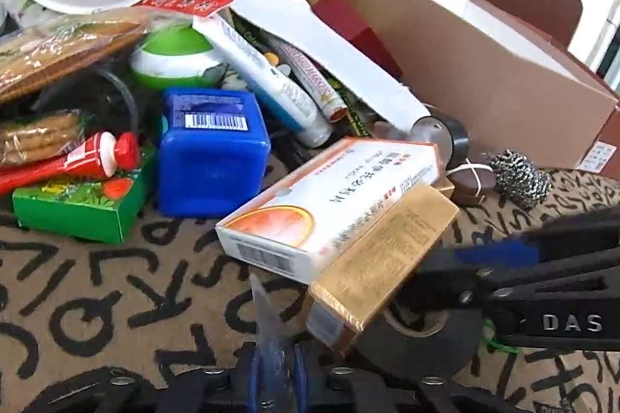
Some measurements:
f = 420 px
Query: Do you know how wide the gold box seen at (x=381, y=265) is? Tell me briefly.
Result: roughly 2.5 centimeters
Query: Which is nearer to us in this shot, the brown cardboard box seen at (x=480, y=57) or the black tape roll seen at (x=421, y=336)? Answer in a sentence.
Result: That would be the black tape roll.
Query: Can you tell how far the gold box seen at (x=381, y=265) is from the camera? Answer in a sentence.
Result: The depth is 15.8 centimeters.
